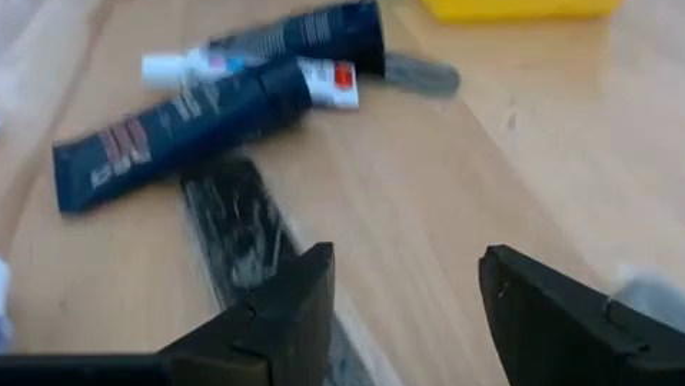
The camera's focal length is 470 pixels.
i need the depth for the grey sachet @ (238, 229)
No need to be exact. 16 cm.
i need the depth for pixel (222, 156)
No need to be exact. 19 cm.
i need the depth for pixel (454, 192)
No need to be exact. 18 cm.
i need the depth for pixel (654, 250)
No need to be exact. 16 cm.
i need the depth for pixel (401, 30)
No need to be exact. 29 cm.
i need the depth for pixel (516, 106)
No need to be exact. 23 cm.
